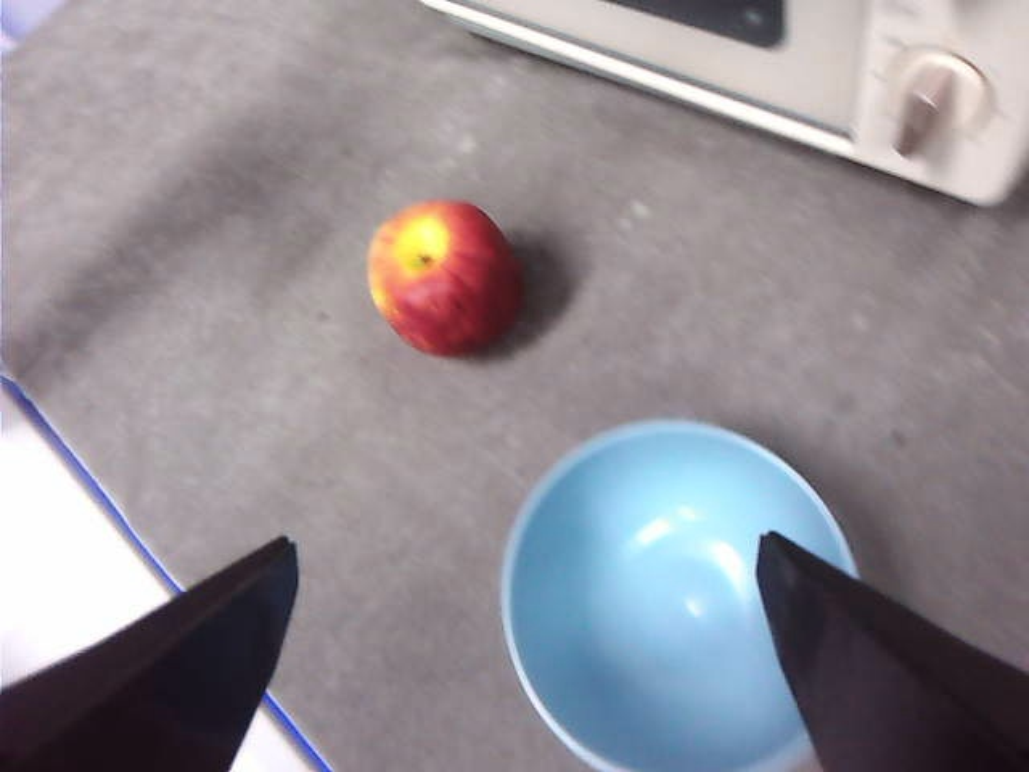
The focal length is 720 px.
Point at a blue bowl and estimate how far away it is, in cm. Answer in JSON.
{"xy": [637, 634], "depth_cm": 29.4}
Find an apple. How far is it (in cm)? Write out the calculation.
Position in the image: (444, 272)
Opposite edges: (405, 209), (482, 346)
Size in the image = sqrt((482 - 405)^2 + (346 - 209)^2) = 157 px
Actual size ≈ 7.6 cm
Distance from the camera = focal length * actual size / size in the image = 720 * 7.6 / 157 = 34.9 cm
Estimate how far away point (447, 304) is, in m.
0.33
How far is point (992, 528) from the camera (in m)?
0.28
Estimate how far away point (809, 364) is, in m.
0.33
